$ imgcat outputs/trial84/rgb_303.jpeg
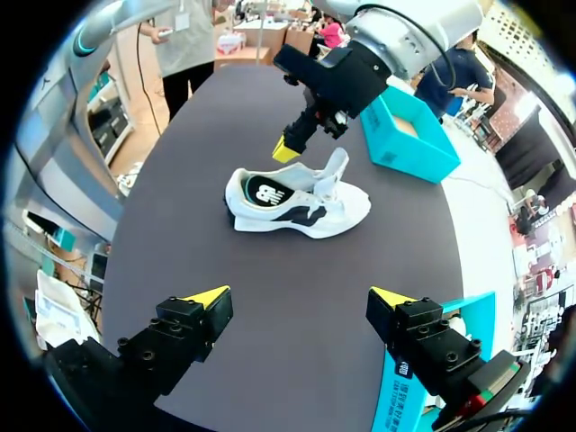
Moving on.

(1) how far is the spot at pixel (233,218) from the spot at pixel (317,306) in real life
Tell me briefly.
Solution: Roughly 0.238 m in a straight line.
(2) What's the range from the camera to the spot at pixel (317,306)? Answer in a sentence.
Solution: The spot at pixel (317,306) sits about 0.329 m away.
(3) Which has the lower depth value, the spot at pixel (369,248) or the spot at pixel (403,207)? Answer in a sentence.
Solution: The spot at pixel (369,248) is closest.
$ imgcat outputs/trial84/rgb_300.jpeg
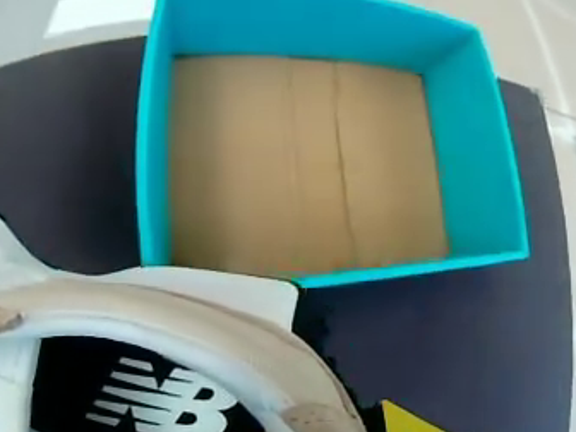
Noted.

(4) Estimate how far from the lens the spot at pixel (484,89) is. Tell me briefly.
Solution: Approximately 0.375 m.
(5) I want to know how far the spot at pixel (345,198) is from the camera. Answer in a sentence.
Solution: I'd estimate 0.434 m.
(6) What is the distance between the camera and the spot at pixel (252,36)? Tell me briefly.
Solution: About 0.396 m from the camera.
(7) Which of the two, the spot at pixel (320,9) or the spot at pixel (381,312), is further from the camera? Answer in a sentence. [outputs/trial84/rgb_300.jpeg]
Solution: The spot at pixel (381,312) is more distant.
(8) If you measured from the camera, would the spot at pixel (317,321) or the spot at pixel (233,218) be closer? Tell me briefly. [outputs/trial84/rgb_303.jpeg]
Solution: the spot at pixel (317,321)
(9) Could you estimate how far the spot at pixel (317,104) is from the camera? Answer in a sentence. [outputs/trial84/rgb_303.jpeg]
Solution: That's 0.180 m.
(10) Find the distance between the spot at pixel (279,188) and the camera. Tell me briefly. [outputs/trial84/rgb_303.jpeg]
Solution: Depth: 0.335 m.
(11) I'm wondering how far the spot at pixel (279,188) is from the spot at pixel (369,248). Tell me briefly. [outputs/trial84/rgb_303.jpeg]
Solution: Close to 0.232 m.
